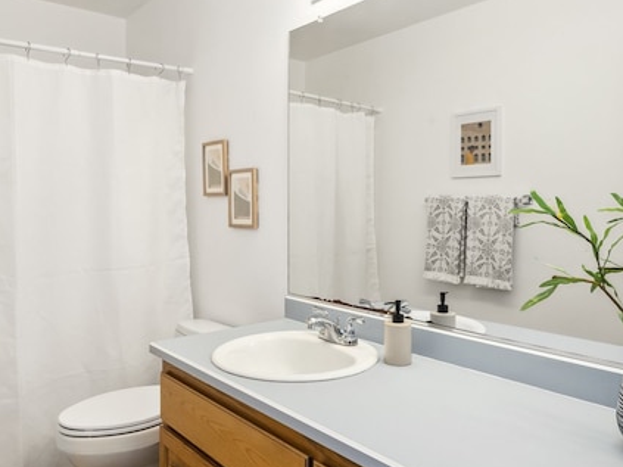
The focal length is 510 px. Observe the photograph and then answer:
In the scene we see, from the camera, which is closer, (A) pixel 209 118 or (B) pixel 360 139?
(B) pixel 360 139

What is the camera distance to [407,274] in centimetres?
156

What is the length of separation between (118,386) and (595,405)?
1.97 meters

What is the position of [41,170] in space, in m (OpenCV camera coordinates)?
(-1.12, -0.26, 2.13)

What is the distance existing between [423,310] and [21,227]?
1.62m

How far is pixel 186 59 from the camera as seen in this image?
2.55 m

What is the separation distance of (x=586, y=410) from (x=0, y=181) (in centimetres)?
213

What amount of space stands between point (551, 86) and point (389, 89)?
49 centimetres

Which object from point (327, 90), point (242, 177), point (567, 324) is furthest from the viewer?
point (242, 177)

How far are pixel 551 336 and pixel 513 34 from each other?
0.75m

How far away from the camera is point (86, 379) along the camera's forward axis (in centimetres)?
223

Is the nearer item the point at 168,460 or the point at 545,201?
the point at 545,201

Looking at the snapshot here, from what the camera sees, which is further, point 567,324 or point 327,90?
point 327,90

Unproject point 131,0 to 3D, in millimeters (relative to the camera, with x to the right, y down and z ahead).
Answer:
(-987, -1275, 2830)

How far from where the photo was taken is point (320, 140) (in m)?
1.85

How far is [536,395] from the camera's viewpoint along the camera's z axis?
114cm

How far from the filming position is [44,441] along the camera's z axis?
2.12 m

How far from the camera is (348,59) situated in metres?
1.74

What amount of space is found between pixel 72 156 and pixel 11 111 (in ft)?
0.92

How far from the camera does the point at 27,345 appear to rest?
2066mm

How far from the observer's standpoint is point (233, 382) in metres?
1.24

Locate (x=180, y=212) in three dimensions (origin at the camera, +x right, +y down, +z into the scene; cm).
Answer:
(-63, -10, 244)

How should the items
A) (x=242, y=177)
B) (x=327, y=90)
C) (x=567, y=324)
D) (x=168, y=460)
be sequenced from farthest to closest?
(x=242, y=177) → (x=327, y=90) → (x=168, y=460) → (x=567, y=324)
